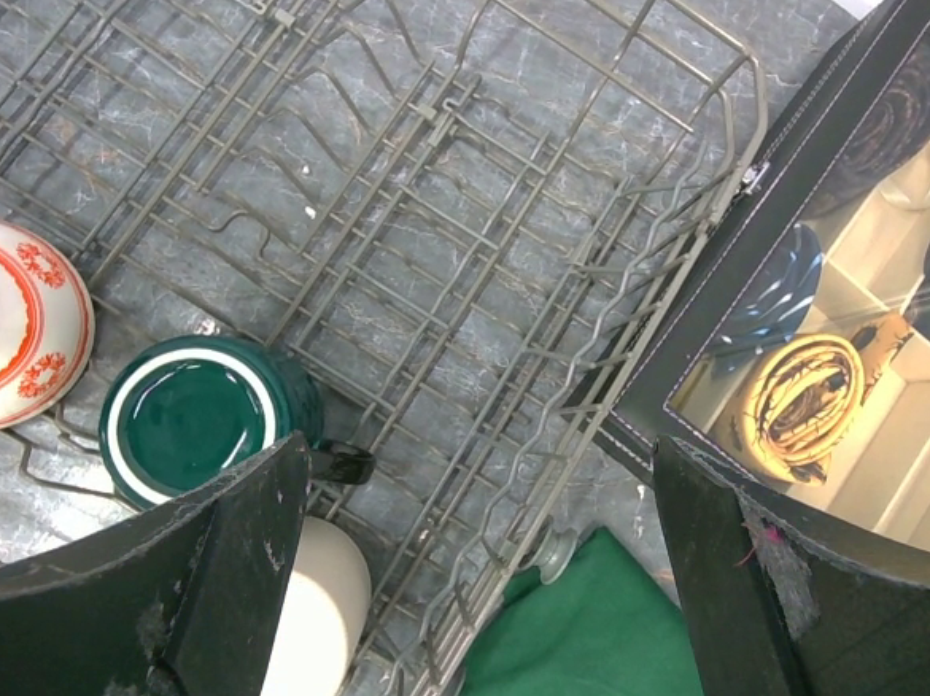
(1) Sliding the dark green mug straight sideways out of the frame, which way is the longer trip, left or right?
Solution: right
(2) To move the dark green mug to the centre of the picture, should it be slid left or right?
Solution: right
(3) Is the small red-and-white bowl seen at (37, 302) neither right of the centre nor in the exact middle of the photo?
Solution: yes
